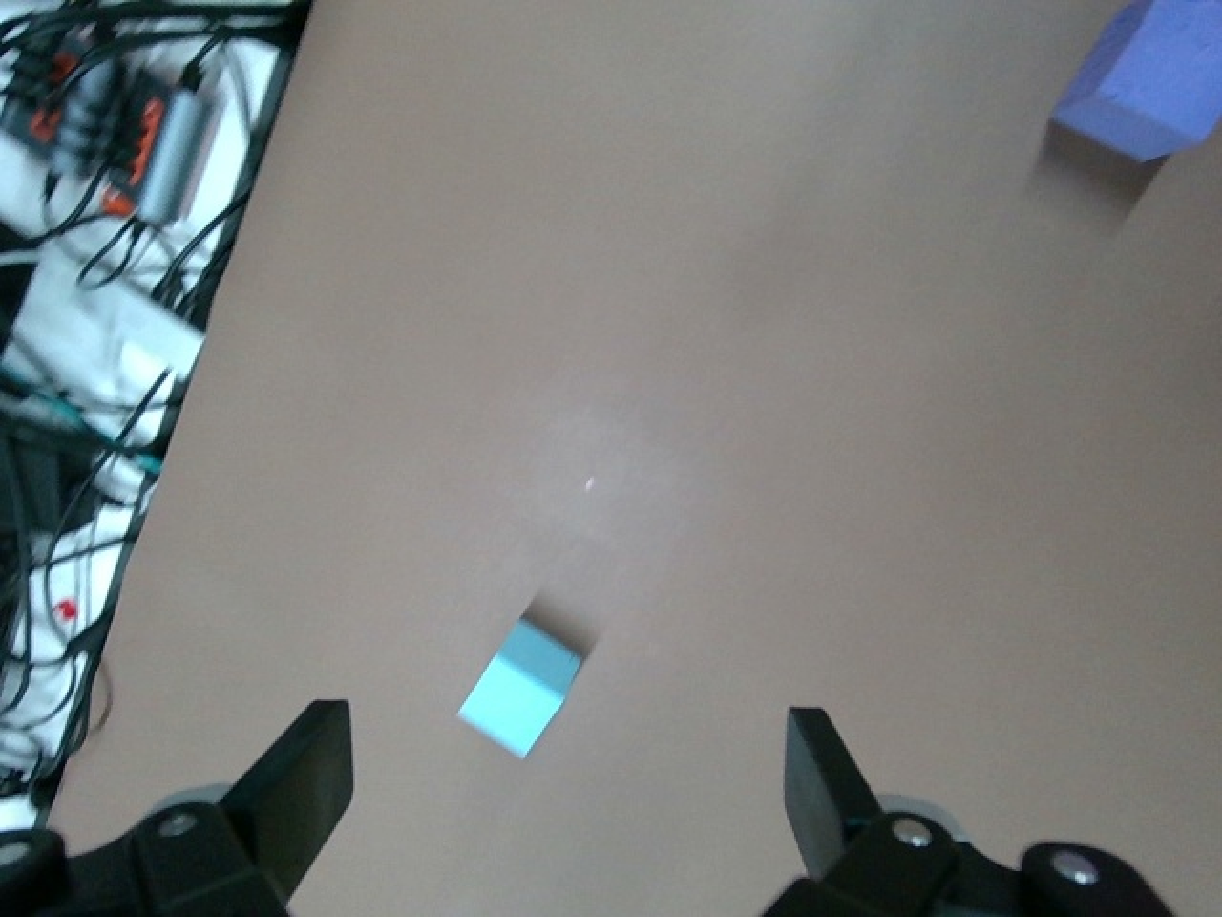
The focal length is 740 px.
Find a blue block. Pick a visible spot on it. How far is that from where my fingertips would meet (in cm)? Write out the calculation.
Where the fingertips would meet: at (570, 746), depth ≈ 16.4 cm
Blue block: at (524, 686), depth ≈ 52.6 cm
Forward = object depth - fingertip depth = 52.6 - 16.4 = 36.2 cm
Right of the fingertips ≈ -5.6 cm
Down from the fingertips ≈ 9.4 cm
Straight-line distance = √(forward² + right² + down²) = √(36.2² + (-5.6)² + 9.4²) = 37.8 cm
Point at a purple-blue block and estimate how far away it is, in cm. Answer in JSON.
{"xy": [1142, 94], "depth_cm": 38.3}
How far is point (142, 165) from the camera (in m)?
0.533
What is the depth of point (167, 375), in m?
0.590
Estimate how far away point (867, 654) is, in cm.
54.2
